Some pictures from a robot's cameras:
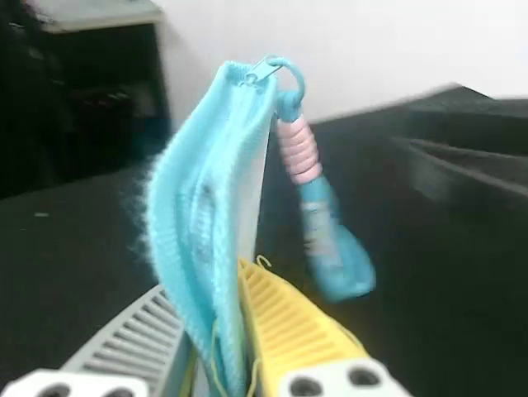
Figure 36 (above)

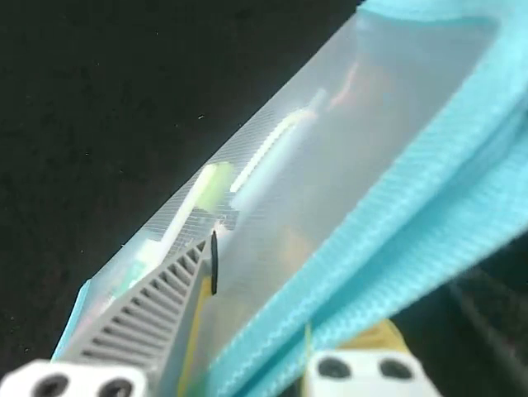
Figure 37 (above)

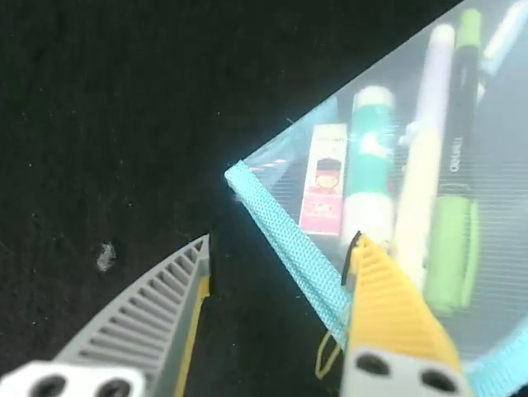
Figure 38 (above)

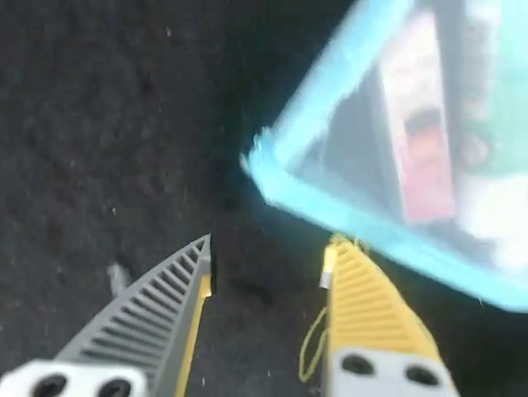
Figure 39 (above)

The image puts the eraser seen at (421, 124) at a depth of 12.0cm.
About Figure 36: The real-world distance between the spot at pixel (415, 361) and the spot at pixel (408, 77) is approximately 67.3cm.
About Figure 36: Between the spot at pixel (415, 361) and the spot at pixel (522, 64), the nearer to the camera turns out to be the spot at pixel (415, 361).
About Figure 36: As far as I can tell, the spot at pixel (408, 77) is 80.0cm from the camera.
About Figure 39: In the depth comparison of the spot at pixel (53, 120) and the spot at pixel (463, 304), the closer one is the spot at pixel (53, 120).
